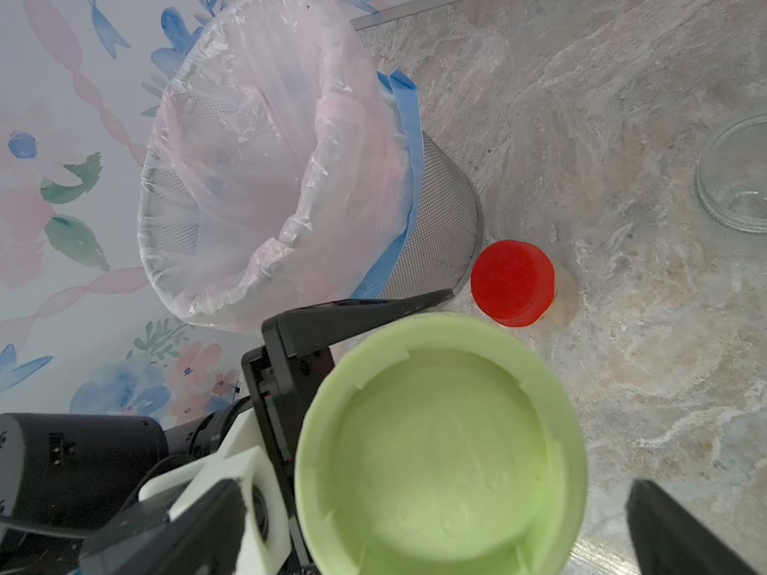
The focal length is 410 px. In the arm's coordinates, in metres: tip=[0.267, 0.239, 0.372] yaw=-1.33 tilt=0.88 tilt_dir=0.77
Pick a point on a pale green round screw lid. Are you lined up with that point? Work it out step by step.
Pale green round screw lid: at (443, 471)
Where the gripper would land, going straight down: (474, 487)
Gap right in the image ≈ -0.008 m
Gap up in the image ≈ 0.003 m
Image right, in the arm's axes = (cos(yaw), sin(yaw)) = (cos(-1.33), sin(-1.33)) = (0.238, -0.971)
Image up, in the arm's axes = (-sin(yaw), cos(yaw)) = (0.971, 0.238)
Move = gap right · image right + gap up · image up = -0.008 · (0.238, -0.971) + 0.003 · (0.971, 0.238) = (0.001, 0.008) m
Goal = tip + move = (0.267, 0.239) + (0.001, 0.008) = (0.268, 0.247) m
Length of the move = √(0.001² + 0.008²) = 0.008 m
Lined up (within 0.02 m)? 0.008 < 0.02, so yes
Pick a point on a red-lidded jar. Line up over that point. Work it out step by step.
Red-lidded jar: at (512, 282)
Where the gripper would land, going straight down: (474, 487)
Gap right in the image ≈ -0.070 m (measured in the arm's xy plane; from this camera angle, the point appears right of the landing spot)
Gap up in the image ≈ 0.105 m
Image right, in the arm's axes = (cos(yaw), sin(yaw)) = (cos(-1.33), sin(-1.33)) = (0.238, -0.971)
Image up, in the arm's axes = (-sin(yaw), cos(yaw)) = (0.971, 0.238)
Move = gap right · image right + gap up · image up = -0.070 · (0.238, -0.971) + 0.105 · (0.971, 0.238) = (0.085, 0.093) m
Goal = tip + move = (0.267, 0.239) + (0.085, 0.093) = (0.352, 0.332) m
Length of the move = √(0.085² + 0.093²) = 0.126 m
Already lined up (within 0.02 m)? 0.126 ≥ 0.02, so no
